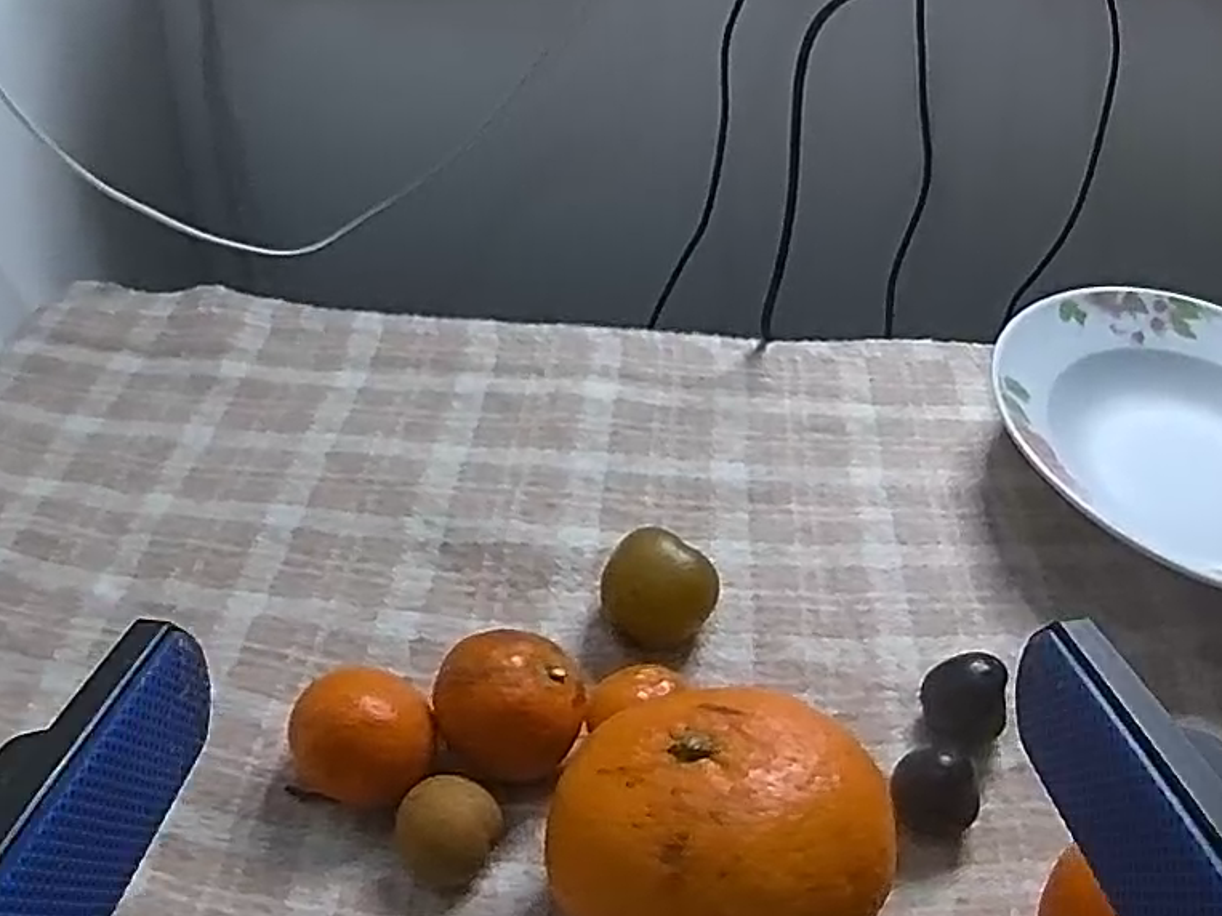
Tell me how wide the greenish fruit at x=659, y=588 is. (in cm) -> 3.2 centimetres
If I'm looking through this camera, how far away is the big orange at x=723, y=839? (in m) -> 0.165 metres
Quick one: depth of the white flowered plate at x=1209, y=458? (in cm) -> 33.0 centimetres
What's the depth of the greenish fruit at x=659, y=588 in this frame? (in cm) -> 26.2 centimetres
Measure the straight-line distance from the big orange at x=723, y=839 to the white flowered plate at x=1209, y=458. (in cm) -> 27.2 centimetres
